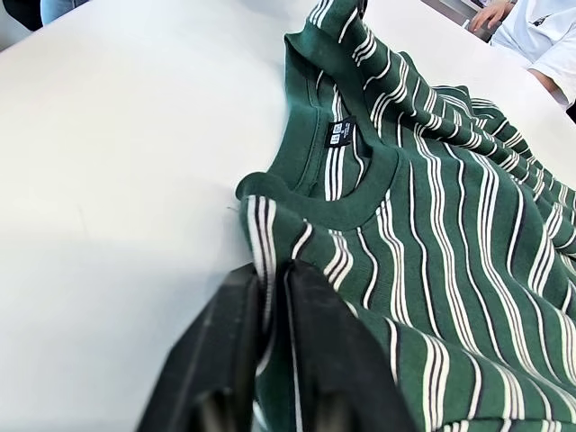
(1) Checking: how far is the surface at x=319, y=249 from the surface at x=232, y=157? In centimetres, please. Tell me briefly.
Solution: A string stretched from the surface at x=319, y=249 to the surface at x=232, y=157 would measure 7.3 centimetres.
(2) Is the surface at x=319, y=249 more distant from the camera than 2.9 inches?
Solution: yep
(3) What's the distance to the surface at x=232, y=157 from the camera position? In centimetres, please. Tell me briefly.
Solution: Seen from the camera, the surface at x=232, y=157 lies at a depth of 14.7 centimetres.
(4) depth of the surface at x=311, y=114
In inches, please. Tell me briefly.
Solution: From the lens, the surface at x=311, y=114 is about 7.0 inches away.
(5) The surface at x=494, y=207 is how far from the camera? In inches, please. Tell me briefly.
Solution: The estimated depth of the surface at x=494, y=207 from the camera is 7.5 inches.
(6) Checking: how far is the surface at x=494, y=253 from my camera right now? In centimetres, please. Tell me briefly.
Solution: The camera sees the surface at x=494, y=253 at a depth of 17.1 centimetres.
